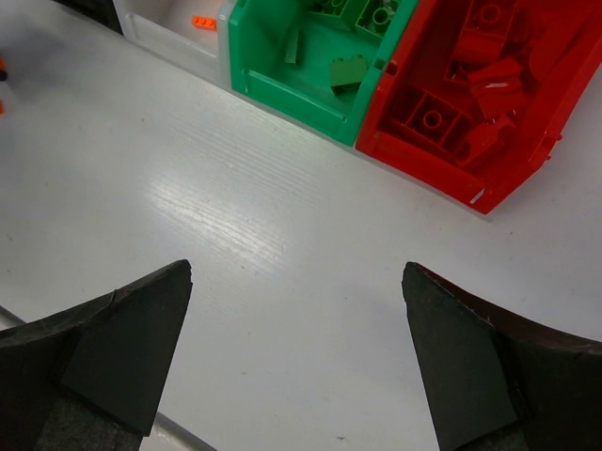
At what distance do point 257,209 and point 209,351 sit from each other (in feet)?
0.527

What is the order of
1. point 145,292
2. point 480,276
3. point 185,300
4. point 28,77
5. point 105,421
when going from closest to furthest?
point 105,421, point 145,292, point 185,300, point 480,276, point 28,77

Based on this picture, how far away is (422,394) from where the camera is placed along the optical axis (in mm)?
344

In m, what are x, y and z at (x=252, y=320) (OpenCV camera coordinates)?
(-0.057, 0.098, 0.374)

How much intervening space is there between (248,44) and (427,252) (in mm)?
233

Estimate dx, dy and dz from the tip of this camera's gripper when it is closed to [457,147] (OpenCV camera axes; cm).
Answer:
(12.4, -7.9, 14.4)

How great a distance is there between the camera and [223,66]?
0.310m

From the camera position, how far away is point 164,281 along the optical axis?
12.4 cm

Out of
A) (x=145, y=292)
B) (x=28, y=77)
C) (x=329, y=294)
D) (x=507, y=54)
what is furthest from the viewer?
(x=28, y=77)

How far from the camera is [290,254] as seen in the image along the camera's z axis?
1.182 feet

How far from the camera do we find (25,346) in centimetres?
6.6

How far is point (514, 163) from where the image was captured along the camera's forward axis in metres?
0.259

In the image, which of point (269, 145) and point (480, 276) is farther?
point (269, 145)

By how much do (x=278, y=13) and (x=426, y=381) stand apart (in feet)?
0.990

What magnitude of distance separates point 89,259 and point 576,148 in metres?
0.488

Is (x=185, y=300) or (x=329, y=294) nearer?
(x=185, y=300)

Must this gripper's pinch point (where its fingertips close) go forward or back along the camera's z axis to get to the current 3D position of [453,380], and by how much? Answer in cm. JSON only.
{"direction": "back", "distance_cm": 5.3}

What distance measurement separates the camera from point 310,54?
0.337 metres

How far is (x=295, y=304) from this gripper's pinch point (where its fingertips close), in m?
0.223

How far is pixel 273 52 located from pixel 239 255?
19.4 centimetres

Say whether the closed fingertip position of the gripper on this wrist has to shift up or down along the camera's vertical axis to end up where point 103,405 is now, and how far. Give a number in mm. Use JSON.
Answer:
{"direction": "down", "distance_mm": 26}

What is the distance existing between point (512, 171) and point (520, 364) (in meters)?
0.228

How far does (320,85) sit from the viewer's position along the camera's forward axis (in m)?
0.337

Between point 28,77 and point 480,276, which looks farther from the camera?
point 28,77

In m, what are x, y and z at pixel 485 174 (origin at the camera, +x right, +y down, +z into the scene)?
(0.138, -0.039, 0.286)

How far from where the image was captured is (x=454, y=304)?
0.096 meters

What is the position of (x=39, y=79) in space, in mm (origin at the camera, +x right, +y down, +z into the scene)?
(-298, -160, 404)
